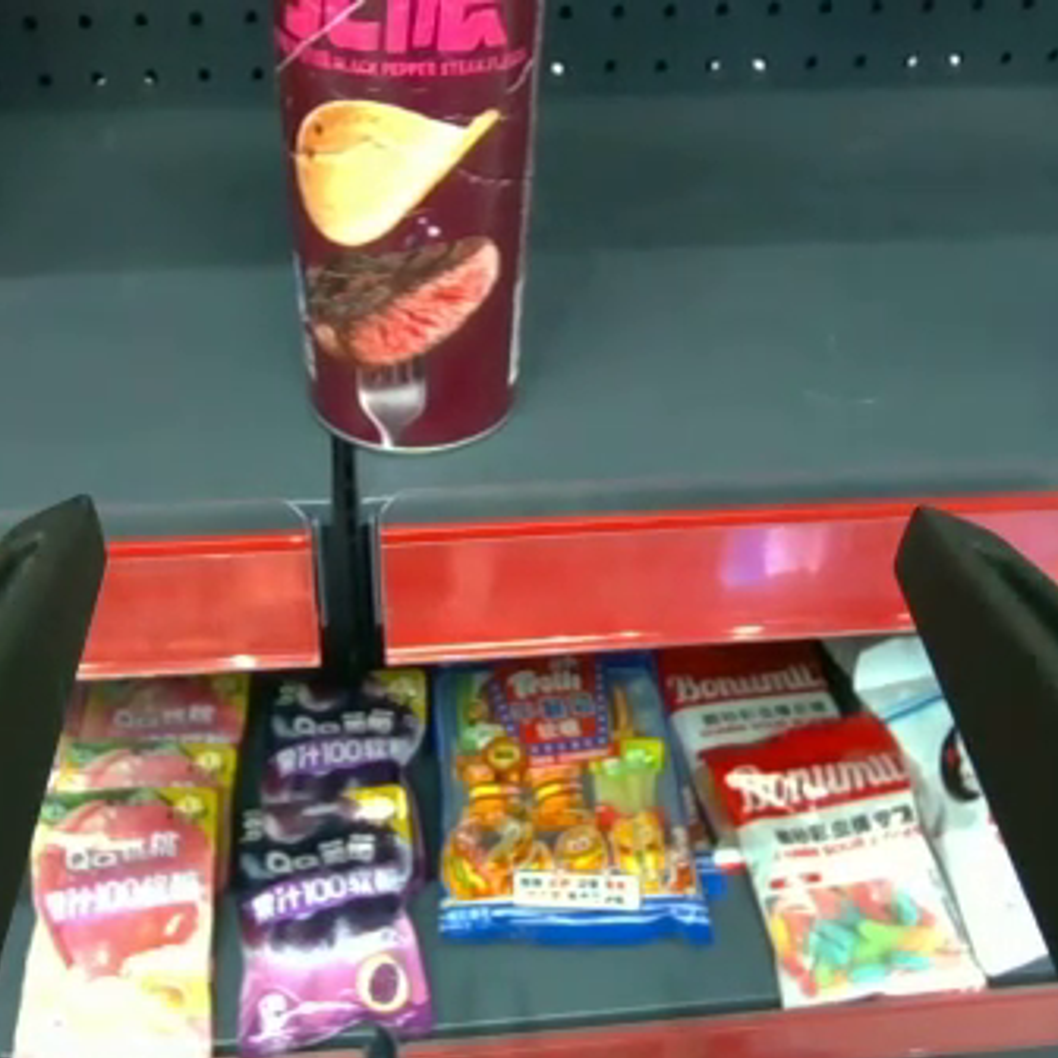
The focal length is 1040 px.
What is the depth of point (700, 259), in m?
0.38
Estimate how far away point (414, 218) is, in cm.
24.5
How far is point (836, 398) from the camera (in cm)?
32.7
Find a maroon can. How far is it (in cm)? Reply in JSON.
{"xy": [407, 73], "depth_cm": 22.0}
